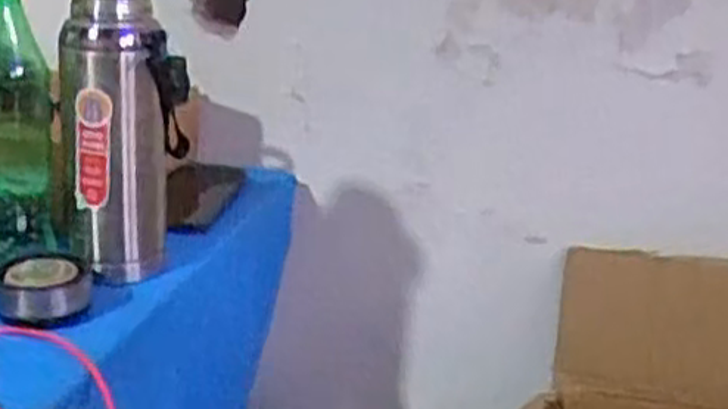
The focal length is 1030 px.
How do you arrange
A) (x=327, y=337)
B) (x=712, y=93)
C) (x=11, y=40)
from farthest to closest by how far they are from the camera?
(x=327, y=337) → (x=712, y=93) → (x=11, y=40)

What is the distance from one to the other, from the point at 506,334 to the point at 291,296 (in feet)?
0.79

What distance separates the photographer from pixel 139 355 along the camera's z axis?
865mm

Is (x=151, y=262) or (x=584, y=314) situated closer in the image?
(x=151, y=262)

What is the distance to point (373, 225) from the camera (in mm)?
1056

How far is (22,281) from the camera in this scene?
2.412 ft

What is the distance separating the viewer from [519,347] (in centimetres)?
113.6

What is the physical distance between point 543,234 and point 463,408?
0.767 feet

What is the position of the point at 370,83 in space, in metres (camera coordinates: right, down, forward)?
(0.007, -0.127, 1.074)

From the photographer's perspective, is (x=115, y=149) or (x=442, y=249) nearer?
(x=115, y=149)

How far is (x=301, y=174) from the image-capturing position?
107.9 cm

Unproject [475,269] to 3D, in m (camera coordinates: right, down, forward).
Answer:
(0.115, 0.068, 1.072)

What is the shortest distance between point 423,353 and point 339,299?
0.394 ft

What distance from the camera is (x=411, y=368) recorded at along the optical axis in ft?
3.68

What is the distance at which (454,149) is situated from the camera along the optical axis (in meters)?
1.02

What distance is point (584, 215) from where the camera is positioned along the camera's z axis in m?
1.05

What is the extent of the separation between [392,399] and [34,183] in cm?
51.5

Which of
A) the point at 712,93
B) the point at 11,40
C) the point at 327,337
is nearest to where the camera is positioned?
the point at 11,40

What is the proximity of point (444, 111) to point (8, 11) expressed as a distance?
446 mm

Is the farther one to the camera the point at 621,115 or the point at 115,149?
the point at 621,115

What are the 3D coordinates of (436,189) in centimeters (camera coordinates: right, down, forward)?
(7.4, -1.6, 104.5)

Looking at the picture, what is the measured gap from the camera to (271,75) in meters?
1.14

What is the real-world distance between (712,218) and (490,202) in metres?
0.21
